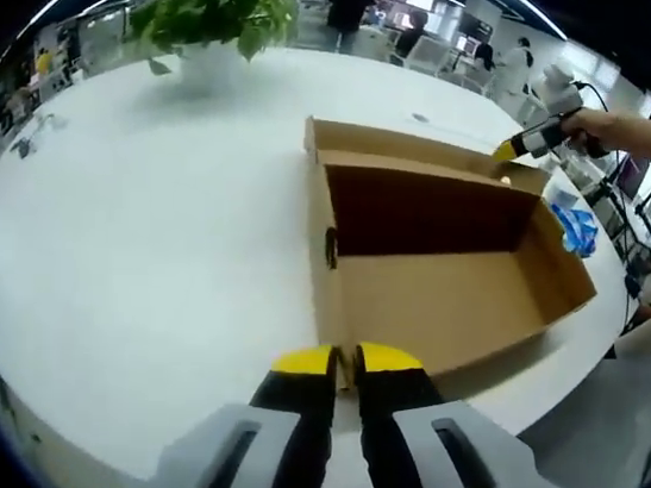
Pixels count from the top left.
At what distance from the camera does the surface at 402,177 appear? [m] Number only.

0.189

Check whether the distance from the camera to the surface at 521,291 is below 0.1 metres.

No

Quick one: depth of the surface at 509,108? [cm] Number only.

264.6

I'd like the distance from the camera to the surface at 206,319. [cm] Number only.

18.7

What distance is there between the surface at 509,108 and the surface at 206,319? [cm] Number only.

433.2

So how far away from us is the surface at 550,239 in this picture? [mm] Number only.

221

